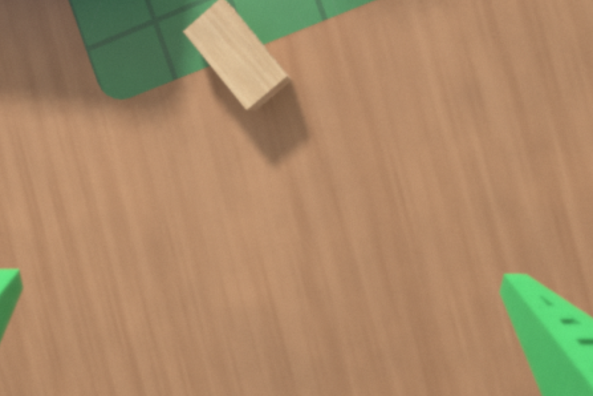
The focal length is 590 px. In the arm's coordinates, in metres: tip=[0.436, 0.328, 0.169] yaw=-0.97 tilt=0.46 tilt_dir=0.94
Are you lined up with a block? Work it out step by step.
Block: at (238, 55)
Spot straight below the gripper: (317, 192)
Error right in the image ≈ -0.032 m
Error up in the image ≈ 0.058 m
Image right, in the arm's axes = (cos(yaw), sin(yaw)) = (cos(-0.97), sin(-0.97)) = (0.565, -0.825)
Image up, in the arm's axes = (-sin(yaw), cos(yaw)) = (0.825, 0.565)
Move = error right × image right + error up × image up = -0.032 × (0.565, -0.825) + 0.058 × (0.825, 0.565) = (0.030, 0.059) m
New position = tip + move = (0.436, 0.328) + (0.030, 0.059) = (0.466, 0.387) m
Distance to move = √(0.030² + 0.059²) = 0.066 m
Lined up (within 0.02 m)? 0.066 ≥ 0.02, so no
